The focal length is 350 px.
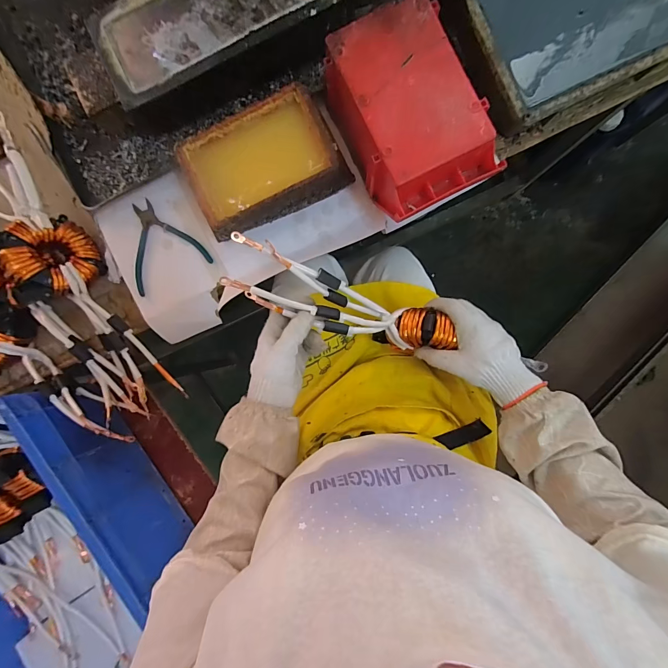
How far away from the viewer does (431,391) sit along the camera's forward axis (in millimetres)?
528

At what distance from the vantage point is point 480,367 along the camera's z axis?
424 mm

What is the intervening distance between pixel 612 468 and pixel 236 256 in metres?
0.56

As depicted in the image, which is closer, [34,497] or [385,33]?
[385,33]

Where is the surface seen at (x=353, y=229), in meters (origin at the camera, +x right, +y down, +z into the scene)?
(0.029, -0.159, 0.537)

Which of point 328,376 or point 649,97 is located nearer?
point 328,376

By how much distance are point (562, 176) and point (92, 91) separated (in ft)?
4.58

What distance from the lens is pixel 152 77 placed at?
18.75 inches

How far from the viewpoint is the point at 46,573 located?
673 mm

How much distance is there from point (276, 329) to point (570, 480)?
0.37 meters

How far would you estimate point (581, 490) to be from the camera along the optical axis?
0.37 meters

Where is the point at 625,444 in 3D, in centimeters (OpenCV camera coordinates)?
(62.9, 23.9, 75.7)

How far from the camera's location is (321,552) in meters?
0.22

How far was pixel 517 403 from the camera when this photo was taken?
0.41 m

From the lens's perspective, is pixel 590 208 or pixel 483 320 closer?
pixel 483 320

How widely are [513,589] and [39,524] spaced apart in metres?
0.84

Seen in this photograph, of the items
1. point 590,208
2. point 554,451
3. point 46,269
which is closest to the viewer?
point 554,451

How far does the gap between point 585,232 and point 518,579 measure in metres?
1.44

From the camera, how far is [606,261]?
3.820 feet

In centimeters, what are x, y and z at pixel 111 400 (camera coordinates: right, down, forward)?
(-36.5, 10.9, 57.4)

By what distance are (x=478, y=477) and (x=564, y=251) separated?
1.31 metres

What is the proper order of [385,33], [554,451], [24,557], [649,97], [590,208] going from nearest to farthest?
[554,451] → [385,33] → [24,557] → [649,97] → [590,208]

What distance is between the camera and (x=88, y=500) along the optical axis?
52.3cm
